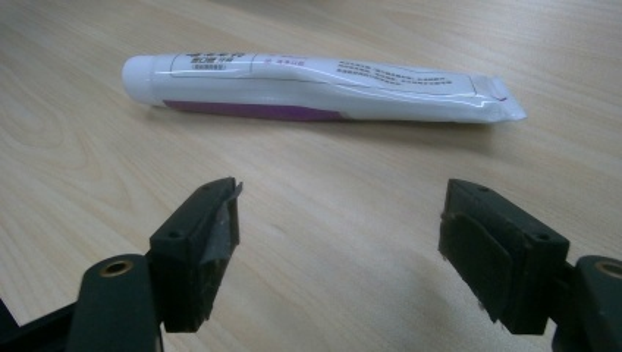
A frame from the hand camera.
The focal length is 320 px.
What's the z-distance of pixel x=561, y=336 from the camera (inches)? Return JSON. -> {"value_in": 2.5}
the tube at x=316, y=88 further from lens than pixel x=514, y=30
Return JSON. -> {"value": false}
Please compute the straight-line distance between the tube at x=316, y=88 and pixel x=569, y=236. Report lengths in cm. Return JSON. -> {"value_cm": 12.3}
